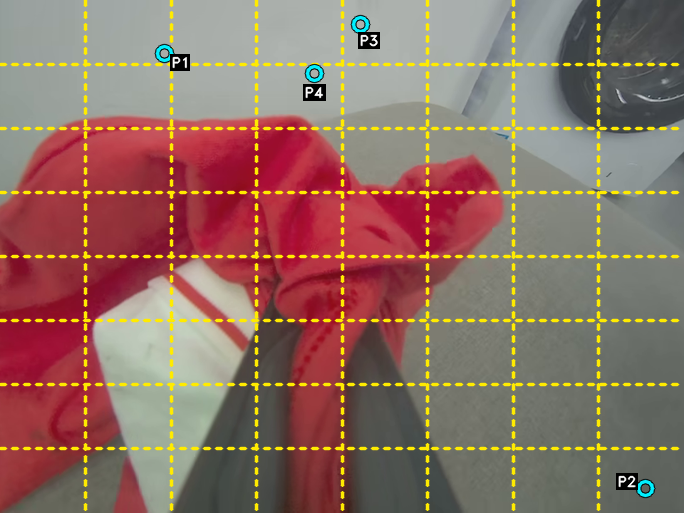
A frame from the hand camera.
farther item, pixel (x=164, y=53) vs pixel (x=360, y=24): pixel (x=360, y=24)
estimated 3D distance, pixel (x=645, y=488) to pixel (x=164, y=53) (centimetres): 62.2
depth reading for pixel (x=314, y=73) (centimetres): 59.8
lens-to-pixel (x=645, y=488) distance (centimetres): 21.7
